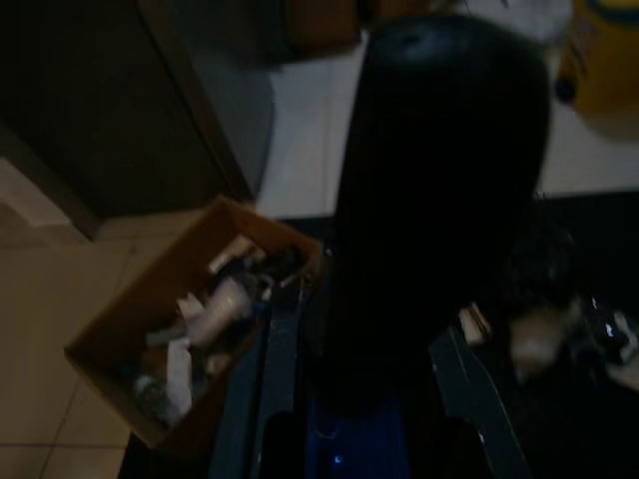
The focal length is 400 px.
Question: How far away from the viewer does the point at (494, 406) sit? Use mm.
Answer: about 65 mm

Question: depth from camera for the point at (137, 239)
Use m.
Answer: about 0.947 m

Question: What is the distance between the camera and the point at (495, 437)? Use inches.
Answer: about 2.4 in

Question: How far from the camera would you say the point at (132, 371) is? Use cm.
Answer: about 71.3 cm

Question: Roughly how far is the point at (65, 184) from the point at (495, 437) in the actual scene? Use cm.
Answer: about 105.8 cm

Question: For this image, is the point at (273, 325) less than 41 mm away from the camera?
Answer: no

